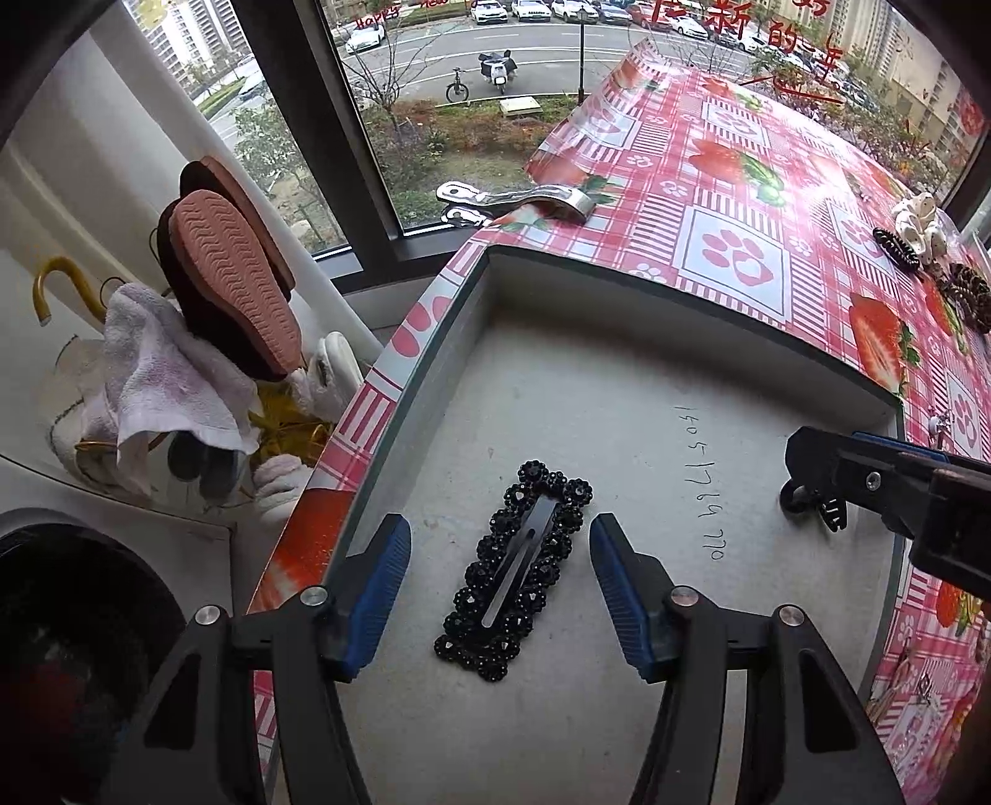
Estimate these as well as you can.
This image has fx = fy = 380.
I'm curious how wide the black beaded hair clip located at [528, 537] is. Tell me briefly. Around 0.028 metres across.
Could you check which is nearer to the camera, the black beaded hair clip located at [528, 537] or the cloth located at [177, 389]? Tell me briefly. Looks like the black beaded hair clip.
